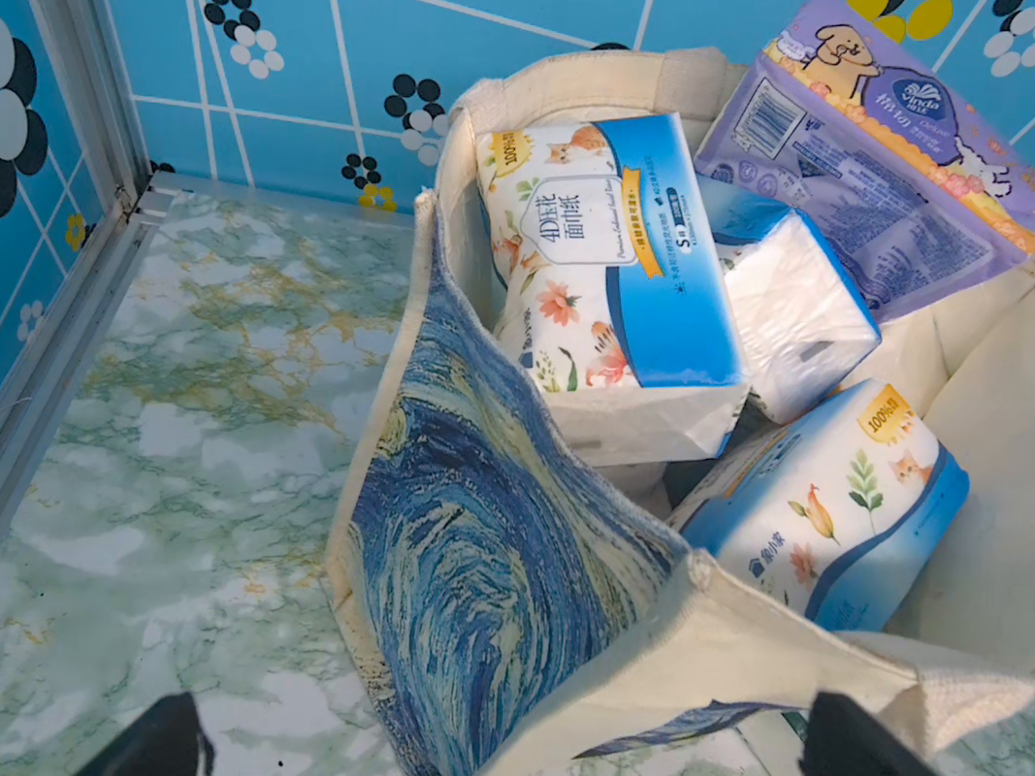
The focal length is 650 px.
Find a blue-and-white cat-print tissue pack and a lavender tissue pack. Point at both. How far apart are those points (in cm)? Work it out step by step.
Blue-and-white cat-print tissue pack: pixel (617, 329), depth ≈ 23.1 cm
Lavender tissue pack: pixel (843, 135), depth ≈ 28.1 cm
Gap in the image plane ≈ 13.3 cm
Depth gap = 28.1 − 23.1 = 5.0 cm
Distance = √(gap in the image plane² + depth gap²) = √(13.3² + 5.0²) = 14.2 cm
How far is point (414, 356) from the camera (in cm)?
26.7
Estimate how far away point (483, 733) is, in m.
0.285
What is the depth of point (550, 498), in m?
0.203
